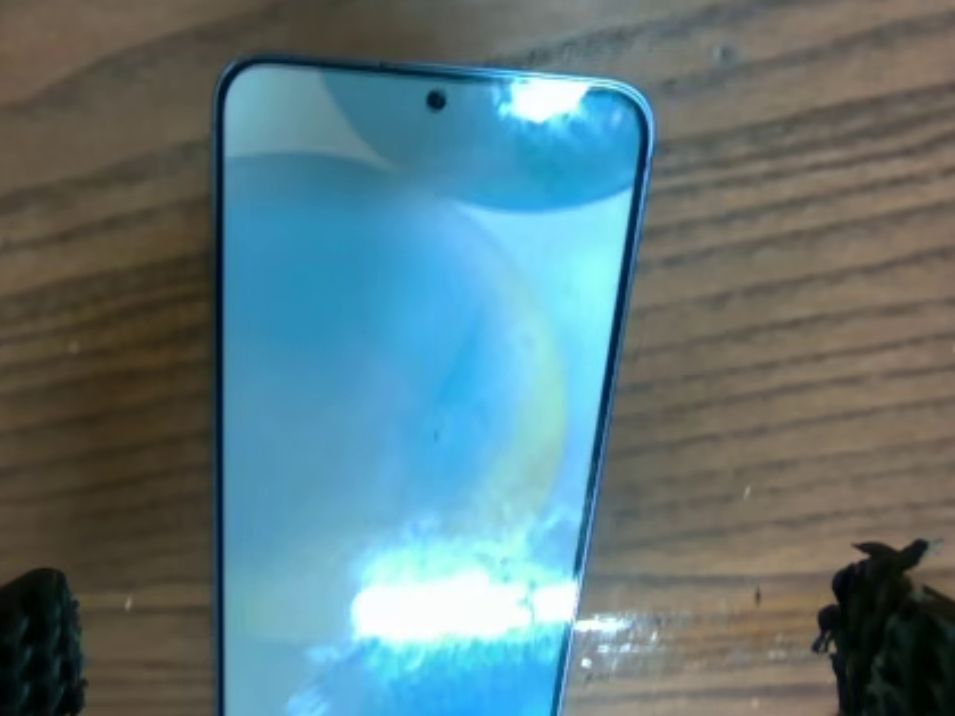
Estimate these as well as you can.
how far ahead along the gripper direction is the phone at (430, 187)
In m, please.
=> ~0.06 meters
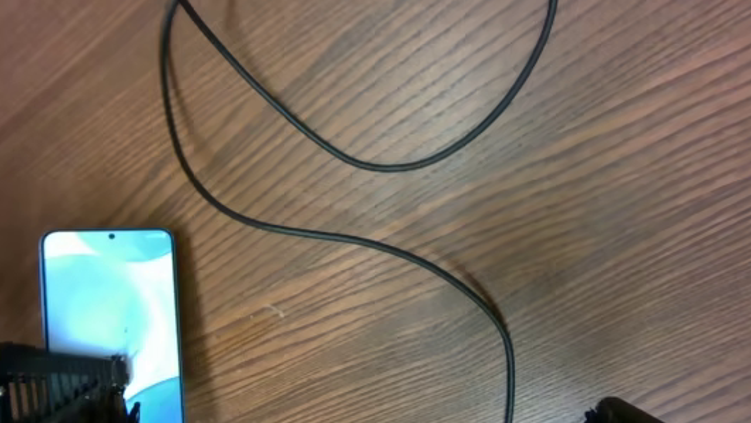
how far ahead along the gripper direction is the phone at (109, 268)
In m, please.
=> ~0.20 meters
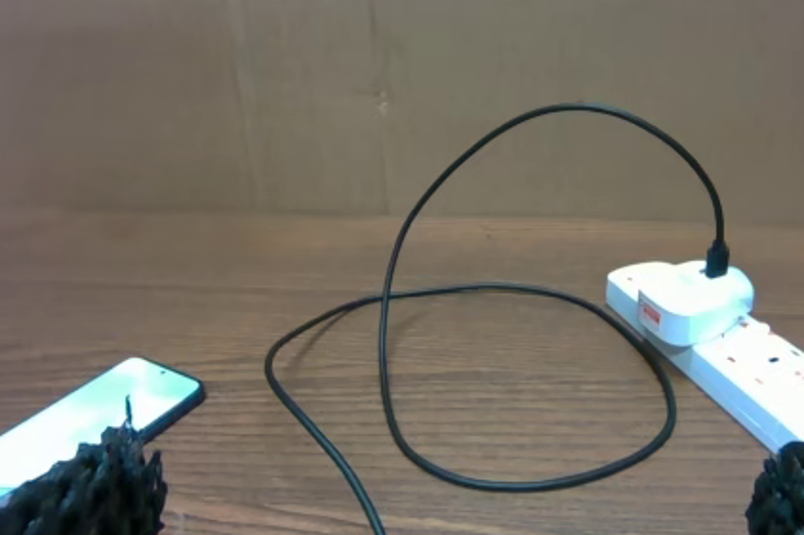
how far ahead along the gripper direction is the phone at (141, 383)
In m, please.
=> ~0.25 meters
